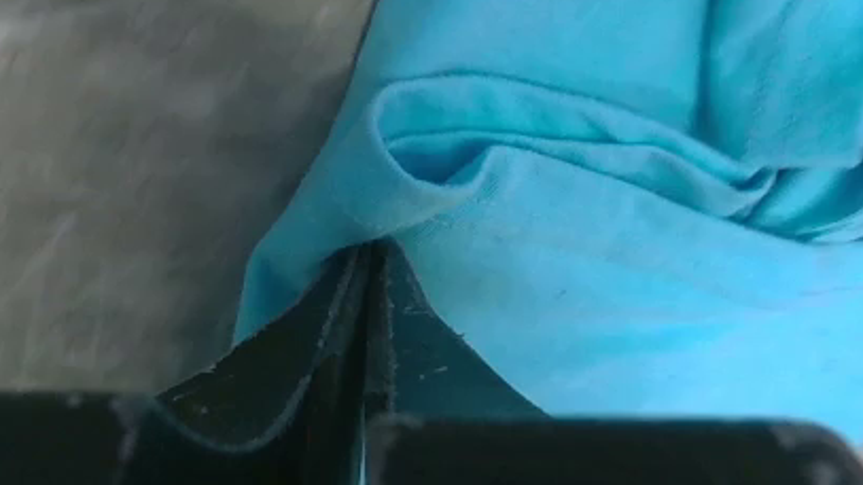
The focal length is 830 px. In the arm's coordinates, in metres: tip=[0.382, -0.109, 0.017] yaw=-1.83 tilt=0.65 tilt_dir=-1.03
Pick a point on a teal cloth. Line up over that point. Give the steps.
Teal cloth: pixel (728, 15)
Spot straight below the gripper: (356, 244)
Error right in the image ≈ 0.073 m
Error up in the image ≈ 0.038 m
Image right, in the arm's axes = (cos(yaw), sin(yaw)) = (cos(-1.83), sin(-1.83)) = (-0.256, -0.967)
Image up, in the arm's axes = (-sin(yaw), cos(yaw)) = (0.967, -0.256)
Move = error right * image right + error up * image up = 0.073 * (-0.256, -0.967) + 0.038 * (0.967, -0.256) = (0.018, -0.080) m
Target = tip + move = (0.382, -0.109) + (0.018, -0.080) = (0.400, -0.189) m
Length of the move = sqrt(0.018^2 + (-0.080)^2) = 0.082 m
Lined up already (within 0.02 m)? 0.082 >= 0.02, so no
